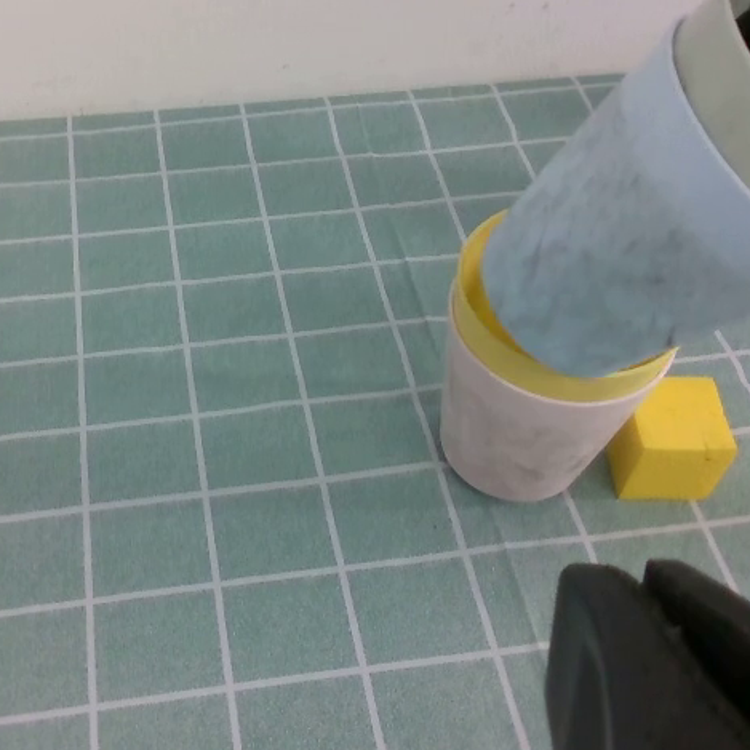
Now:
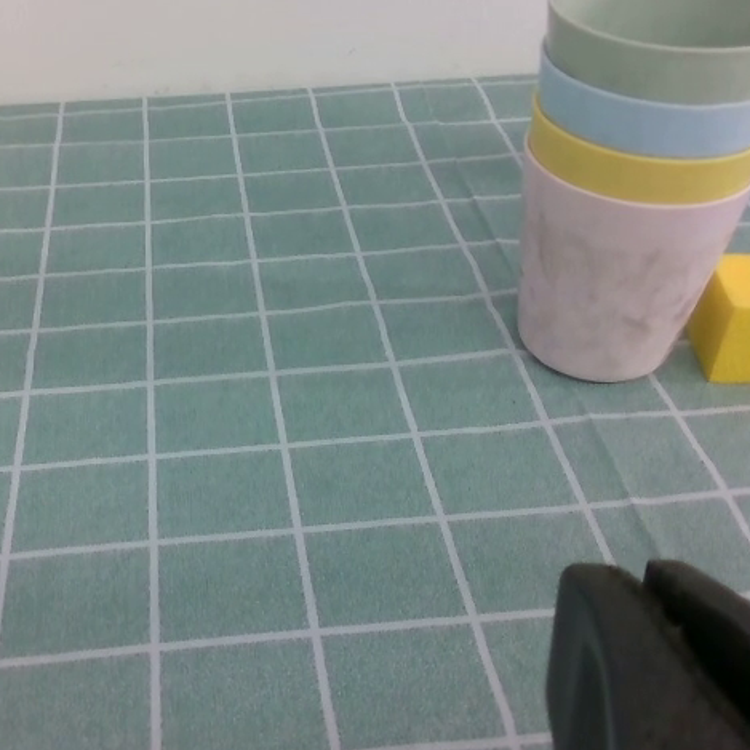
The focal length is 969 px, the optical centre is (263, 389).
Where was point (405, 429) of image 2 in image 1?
[332, 562]
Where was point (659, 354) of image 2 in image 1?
[572, 479]
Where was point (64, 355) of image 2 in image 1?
out of view
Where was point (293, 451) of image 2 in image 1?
[226, 591]
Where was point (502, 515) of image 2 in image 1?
[420, 665]
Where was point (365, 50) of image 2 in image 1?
[298, 65]
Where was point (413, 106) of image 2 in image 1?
[348, 131]
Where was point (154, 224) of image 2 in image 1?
[84, 297]
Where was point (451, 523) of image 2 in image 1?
[373, 675]
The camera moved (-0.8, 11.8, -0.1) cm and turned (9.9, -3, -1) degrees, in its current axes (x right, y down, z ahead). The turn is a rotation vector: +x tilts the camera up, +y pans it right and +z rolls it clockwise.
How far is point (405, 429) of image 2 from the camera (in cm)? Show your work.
Same point in image 1: (332, 562)
Lens distortion: small
With the camera's turn undone = (332, 562) rotated by (-9.9, 3, 1) degrees = (383, 745)
Shift in y = 745 − 429 = 316 px
Pixels from centre = 745 − 389 = 356 px
Depth = (focal length × move down − pixels from centre × move ahead) ÷ shift = (969 × 11.8 − 356 × (-0.1)) ÷ 316 = (11434.2 − (-35.6)) ÷ 316 = 11469.8 ÷ 316 = 36.3 cm
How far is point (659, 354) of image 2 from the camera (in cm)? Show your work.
Same point in image 1: (572, 479)
Lens distortion: small
With the camera's turn undone = (572, 479) rotated by (-9.9, 3, 1) degrees = (637, 662)
Shift in y = 662 − 354 = 308 px
Pixels from centre = 662 − 389 = 273 px
Depth = (focal length × move down − pixels from centre × move ahead) ÷ shift = (969 × 11.8 − 273 × (-0.1)) ÷ 308 = (11434.2 − (-27.3)) ÷ 308 = 11461.5 ÷ 308 = 37.2 cm
